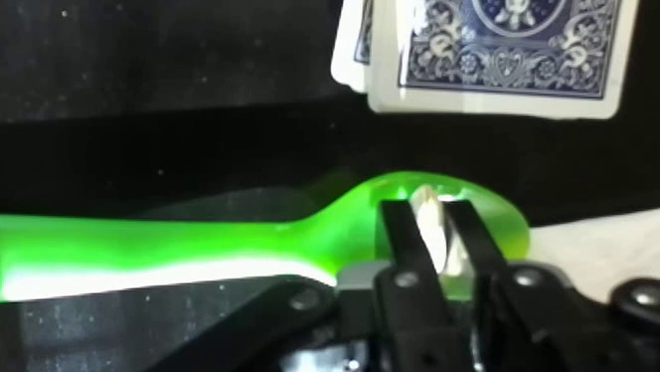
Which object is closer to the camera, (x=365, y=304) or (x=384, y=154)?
(x=365, y=304)

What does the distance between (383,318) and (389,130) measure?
7.0cm

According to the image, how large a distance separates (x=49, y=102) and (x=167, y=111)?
2.5 centimetres

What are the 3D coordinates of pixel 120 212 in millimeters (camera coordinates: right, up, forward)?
(-48, -6, 166)

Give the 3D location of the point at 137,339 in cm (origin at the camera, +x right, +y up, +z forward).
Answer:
(-4.7, -3.7, 17.7)

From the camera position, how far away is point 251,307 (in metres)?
0.118

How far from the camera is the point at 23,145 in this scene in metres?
0.155

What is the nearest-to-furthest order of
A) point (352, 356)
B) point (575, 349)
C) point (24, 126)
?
1. point (575, 349)
2. point (352, 356)
3. point (24, 126)

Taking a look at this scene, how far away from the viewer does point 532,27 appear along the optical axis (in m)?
0.171

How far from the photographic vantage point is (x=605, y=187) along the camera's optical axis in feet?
0.648

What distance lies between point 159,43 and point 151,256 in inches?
1.87

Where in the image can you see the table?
(105, 0)

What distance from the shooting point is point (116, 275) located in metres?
0.162

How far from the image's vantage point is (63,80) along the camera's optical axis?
153 mm

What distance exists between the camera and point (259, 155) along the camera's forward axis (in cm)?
17.0

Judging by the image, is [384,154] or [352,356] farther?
[384,154]

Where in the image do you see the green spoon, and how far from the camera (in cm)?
(155, 246), 16.3 cm

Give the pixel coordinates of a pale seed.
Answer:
(430, 229)

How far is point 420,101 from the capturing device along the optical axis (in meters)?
0.169

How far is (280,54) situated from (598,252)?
0.105 metres
